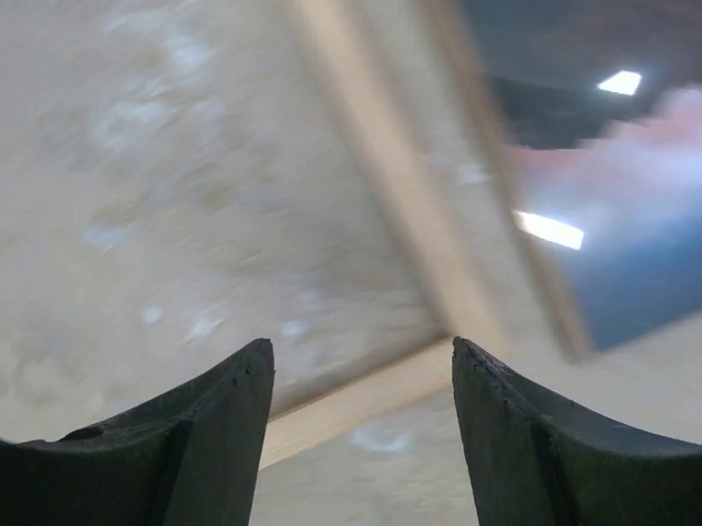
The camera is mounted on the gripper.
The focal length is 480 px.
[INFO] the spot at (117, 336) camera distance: 25.7 cm.
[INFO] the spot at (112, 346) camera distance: 25.8 cm.
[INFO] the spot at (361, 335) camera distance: 24.4 cm.
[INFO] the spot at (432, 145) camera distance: 23.0 cm.
